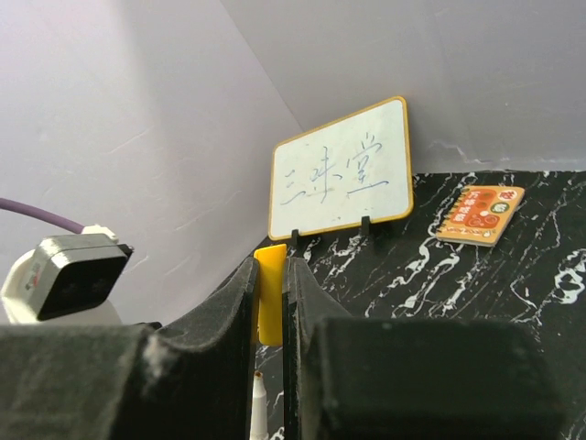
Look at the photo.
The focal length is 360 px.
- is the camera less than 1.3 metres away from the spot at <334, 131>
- Yes.
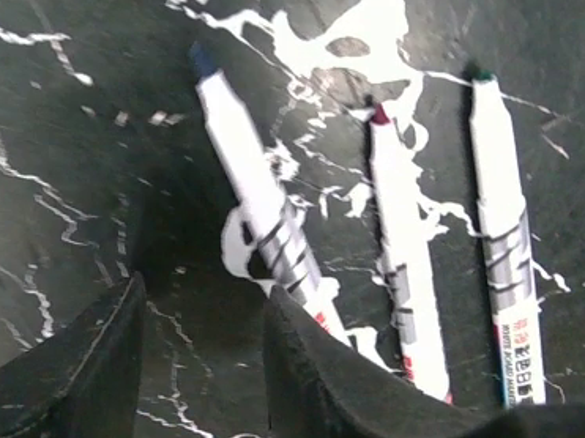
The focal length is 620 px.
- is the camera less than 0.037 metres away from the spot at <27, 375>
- No.
